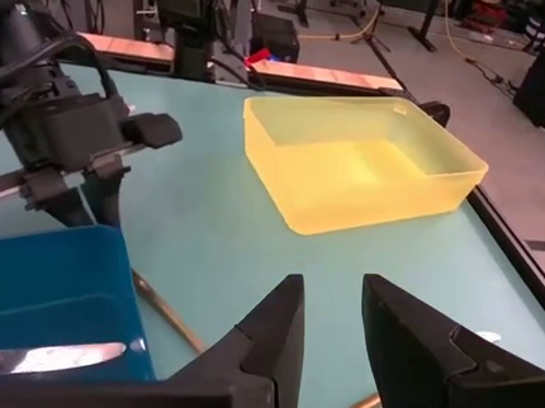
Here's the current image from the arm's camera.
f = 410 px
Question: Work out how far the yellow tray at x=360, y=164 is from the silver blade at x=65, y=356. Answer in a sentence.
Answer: A straight line from the yellow tray at x=360, y=164 to the silver blade at x=65, y=356 would be 40.9 cm long.

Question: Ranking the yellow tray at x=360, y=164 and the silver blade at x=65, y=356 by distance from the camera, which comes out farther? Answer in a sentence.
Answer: Looking at the yellow tray at x=360, y=164 and the silver blade at x=65, y=356, the one further back is the yellow tray.

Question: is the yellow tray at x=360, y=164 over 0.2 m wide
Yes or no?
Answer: yes

